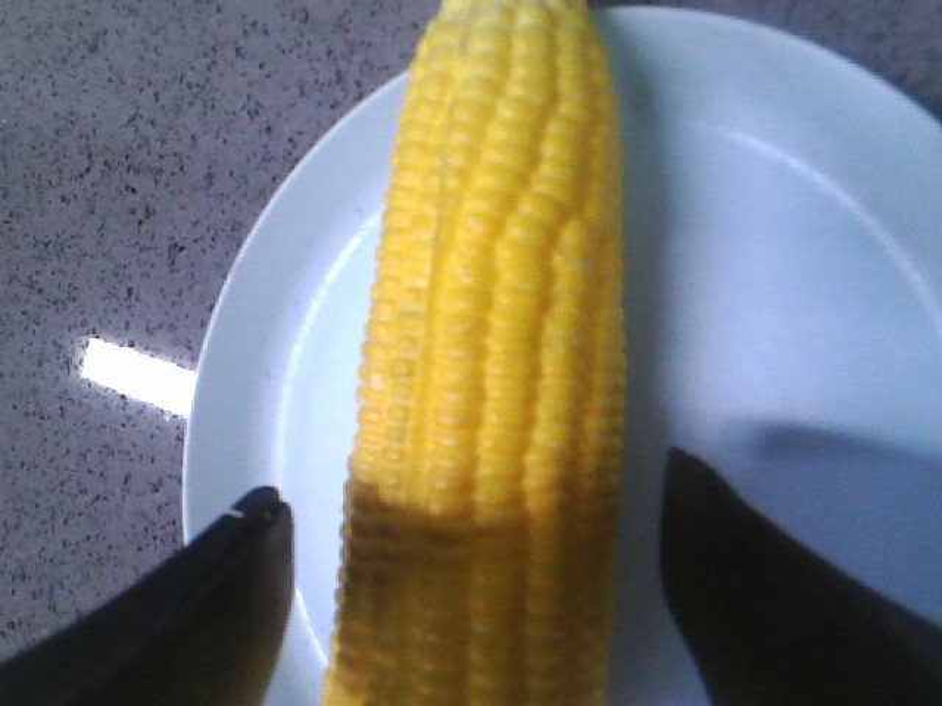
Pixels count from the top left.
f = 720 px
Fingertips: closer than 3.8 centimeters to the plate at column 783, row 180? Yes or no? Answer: no
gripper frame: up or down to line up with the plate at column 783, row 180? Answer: up
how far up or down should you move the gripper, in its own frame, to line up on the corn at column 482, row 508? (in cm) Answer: up by 0.6 centimeters
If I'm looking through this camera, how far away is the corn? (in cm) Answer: 11.2 centimeters
